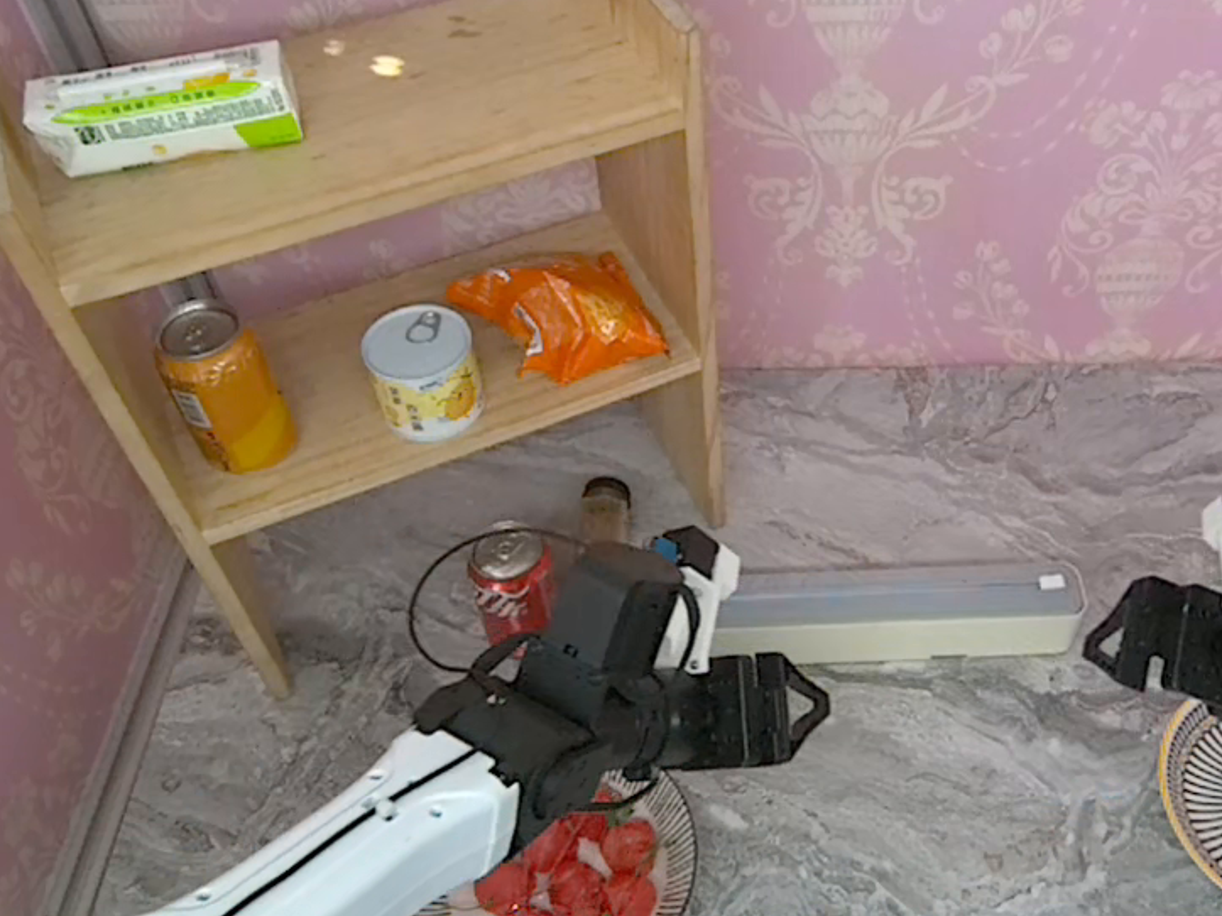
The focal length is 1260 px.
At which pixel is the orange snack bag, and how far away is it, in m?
(582, 318), 0.910 m
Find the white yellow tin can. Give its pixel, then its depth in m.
(418, 360), 0.868 m
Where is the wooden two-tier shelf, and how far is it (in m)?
(484, 225), 1.128 m
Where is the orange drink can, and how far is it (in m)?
(229, 394), 0.809 m
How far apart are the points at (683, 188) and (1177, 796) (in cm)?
56.8
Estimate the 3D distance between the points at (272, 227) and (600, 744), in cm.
35.1
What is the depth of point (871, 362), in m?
1.26
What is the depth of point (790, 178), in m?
1.09
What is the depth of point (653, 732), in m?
0.70
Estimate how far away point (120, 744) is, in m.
1.04
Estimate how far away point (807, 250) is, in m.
1.15
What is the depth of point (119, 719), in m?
1.06
